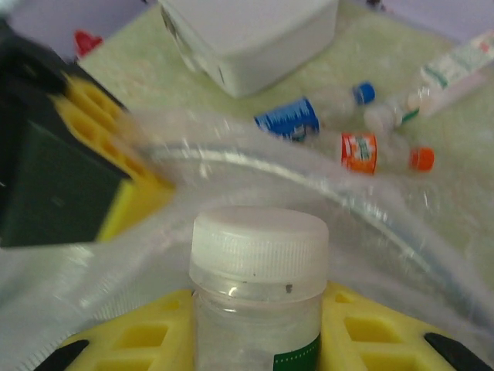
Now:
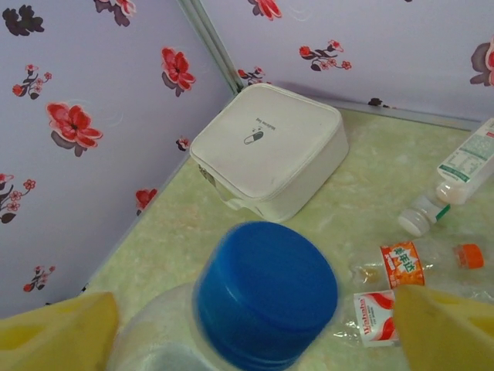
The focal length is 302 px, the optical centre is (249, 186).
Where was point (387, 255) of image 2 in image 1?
[347, 141]
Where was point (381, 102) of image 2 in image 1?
[380, 1]
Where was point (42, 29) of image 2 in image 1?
out of view
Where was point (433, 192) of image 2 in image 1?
[405, 100]
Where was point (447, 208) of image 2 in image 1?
[415, 113]
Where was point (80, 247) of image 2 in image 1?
out of view
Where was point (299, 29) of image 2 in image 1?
out of view
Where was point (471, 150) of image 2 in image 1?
[459, 56]
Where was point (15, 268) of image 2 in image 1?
out of view
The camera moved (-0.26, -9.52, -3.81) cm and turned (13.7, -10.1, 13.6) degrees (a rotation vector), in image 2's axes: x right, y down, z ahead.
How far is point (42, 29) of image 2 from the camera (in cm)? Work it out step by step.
Same point in image 1: out of view, so can't triangulate
Estimated depth ≈ 52.5 cm
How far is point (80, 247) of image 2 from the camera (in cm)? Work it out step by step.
Same point in image 1: out of view, so can't triangulate
Estimated depth ≈ 70.1 cm
